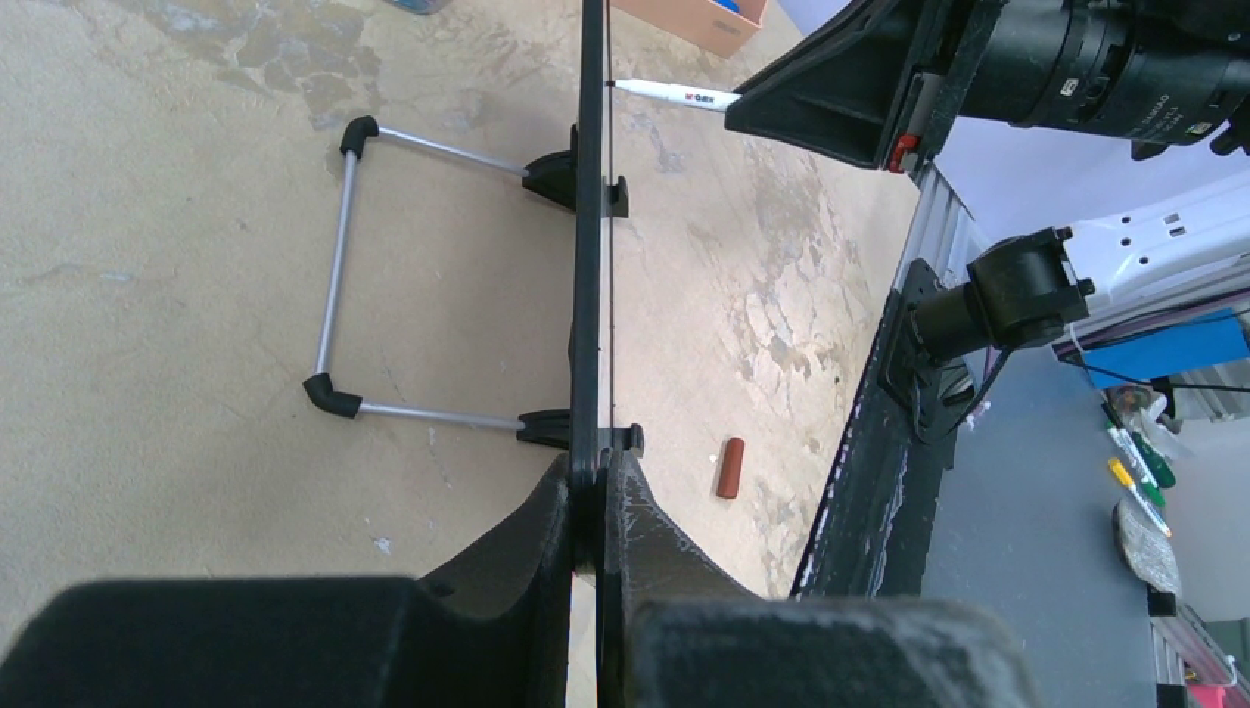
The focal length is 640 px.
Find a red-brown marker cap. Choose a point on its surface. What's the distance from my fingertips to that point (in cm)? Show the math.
Where the fingertips would meet: pixel (601, 467), depth ≈ 14.8 cm
Red-brown marker cap: pixel (728, 466), depth ≈ 41.0 cm
Ahead = object depth − fingertip depth = 41.0 − 14.8 = 26.2 cm
Right of the fingertips ≈ 6.9 cm
Down from the fingertips ≈ 4.4 cm
Distance = √(ahead² + right² + down²) = √(26.2² + 6.9² + 4.4²) = 27.4 cm
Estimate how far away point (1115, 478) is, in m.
0.81
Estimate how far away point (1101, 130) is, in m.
0.27
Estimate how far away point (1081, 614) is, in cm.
63.1
